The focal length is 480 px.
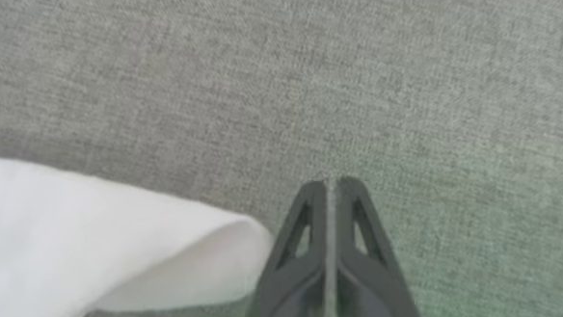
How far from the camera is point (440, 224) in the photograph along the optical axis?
120 millimetres

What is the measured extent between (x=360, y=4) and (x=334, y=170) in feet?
0.163

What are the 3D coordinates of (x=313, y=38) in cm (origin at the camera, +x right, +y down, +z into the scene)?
(0.9, -3.4, 13.3)

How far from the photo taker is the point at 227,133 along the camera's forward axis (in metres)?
0.128

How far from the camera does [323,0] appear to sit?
13.6 cm

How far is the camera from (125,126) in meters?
0.130

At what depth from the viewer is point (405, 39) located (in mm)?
132

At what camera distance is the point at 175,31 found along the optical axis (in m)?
0.136

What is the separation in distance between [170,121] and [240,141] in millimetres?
20

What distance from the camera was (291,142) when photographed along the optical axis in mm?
127

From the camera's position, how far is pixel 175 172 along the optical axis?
12.6 centimetres

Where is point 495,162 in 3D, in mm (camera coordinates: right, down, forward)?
(57, 1, 123)

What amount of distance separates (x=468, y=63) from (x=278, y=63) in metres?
0.054

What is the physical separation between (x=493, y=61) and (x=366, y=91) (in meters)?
0.038

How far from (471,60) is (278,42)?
0.055 metres

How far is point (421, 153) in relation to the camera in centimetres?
12.4

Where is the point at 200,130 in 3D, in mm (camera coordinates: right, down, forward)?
(-21, -8, 128)

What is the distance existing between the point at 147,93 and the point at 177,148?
0.059 feet
